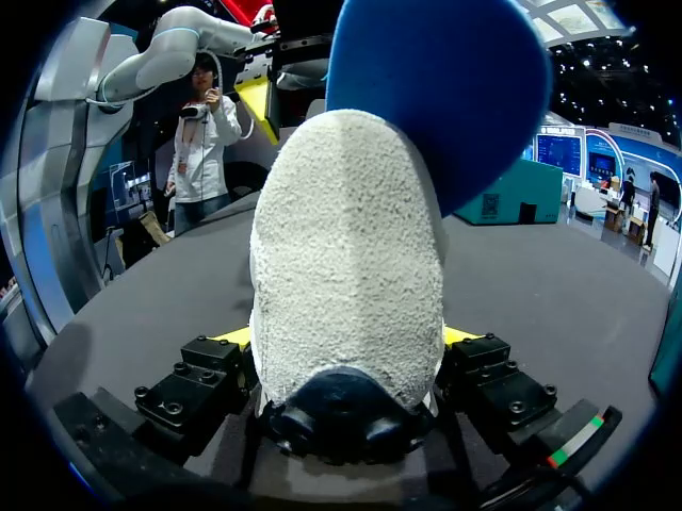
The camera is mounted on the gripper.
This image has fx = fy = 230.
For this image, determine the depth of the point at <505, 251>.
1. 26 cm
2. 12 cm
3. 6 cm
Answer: 1
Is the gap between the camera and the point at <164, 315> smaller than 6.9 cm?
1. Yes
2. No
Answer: 2
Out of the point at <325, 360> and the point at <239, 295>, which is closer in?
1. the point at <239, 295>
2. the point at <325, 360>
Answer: 2
